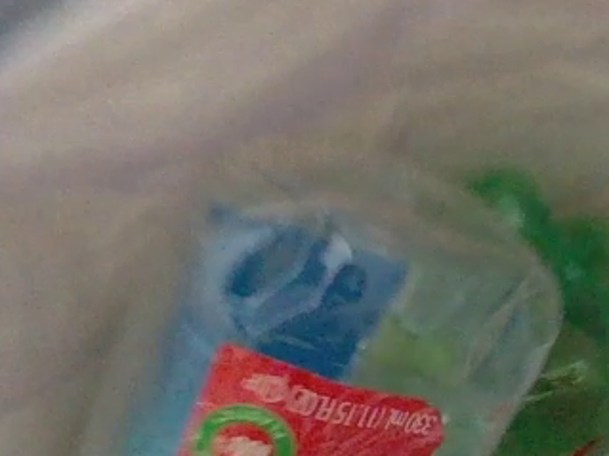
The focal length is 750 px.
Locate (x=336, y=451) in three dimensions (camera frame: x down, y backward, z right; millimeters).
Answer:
(29, -97, 4)

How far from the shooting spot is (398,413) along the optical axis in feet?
0.324

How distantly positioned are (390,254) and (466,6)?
0.035m

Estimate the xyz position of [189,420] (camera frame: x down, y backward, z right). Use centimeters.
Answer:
(2.5, -9.7, -1.5)

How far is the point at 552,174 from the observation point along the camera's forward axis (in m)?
0.150

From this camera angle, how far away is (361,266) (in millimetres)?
95

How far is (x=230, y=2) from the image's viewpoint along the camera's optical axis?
0.090 meters

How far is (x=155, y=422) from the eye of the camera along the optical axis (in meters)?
0.100

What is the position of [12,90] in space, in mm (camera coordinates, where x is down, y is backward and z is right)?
(-17, -94, -35)

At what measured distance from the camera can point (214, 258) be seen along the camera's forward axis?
9.8 cm

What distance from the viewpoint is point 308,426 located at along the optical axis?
95mm

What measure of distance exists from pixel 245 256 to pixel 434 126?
0.049 metres

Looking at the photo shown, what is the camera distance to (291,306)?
3.73 inches

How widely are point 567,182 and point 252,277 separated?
8.6cm

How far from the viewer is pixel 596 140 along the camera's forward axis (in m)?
0.138
